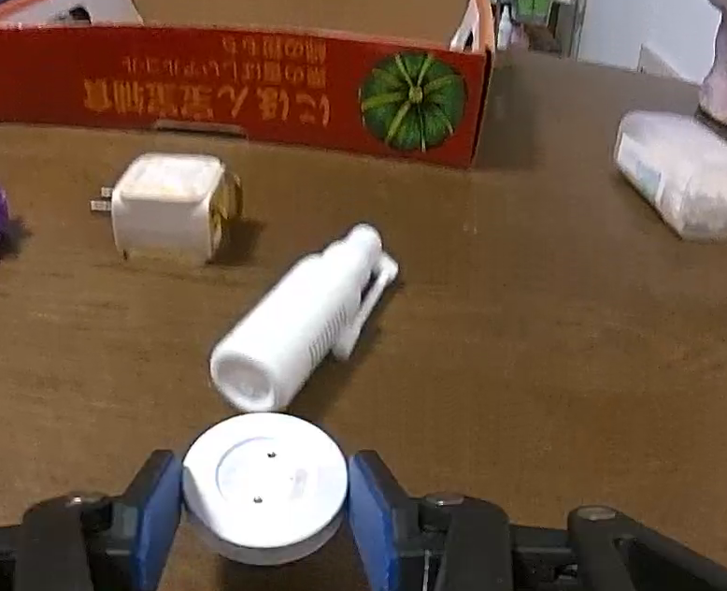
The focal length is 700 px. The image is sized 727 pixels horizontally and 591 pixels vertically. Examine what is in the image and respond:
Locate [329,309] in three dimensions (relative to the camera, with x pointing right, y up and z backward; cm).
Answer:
(-1.2, -0.5, -24.0)

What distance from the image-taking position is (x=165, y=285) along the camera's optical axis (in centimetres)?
28.2

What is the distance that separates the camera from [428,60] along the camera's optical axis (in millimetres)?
358

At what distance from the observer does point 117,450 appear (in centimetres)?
20.9

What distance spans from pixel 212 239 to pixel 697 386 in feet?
0.69

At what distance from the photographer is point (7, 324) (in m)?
0.25

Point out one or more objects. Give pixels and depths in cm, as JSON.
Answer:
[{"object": "white round disc", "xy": [264, 490], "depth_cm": 14.1}, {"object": "red cardboard box", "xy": [236, 97], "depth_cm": 38.6}]

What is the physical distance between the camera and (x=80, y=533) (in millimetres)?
82

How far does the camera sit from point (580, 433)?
0.23 meters

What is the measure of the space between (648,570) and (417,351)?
0.596ft

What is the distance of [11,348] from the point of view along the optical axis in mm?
241

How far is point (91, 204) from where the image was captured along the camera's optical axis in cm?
33.1

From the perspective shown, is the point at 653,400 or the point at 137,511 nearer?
the point at 137,511

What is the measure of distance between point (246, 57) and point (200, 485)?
11.44 inches

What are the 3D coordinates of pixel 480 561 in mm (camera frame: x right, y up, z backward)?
(15, -33, -81)

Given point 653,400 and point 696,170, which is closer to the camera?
point 653,400

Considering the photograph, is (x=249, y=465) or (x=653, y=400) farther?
(x=653, y=400)

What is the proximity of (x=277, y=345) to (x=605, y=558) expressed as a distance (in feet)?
0.50
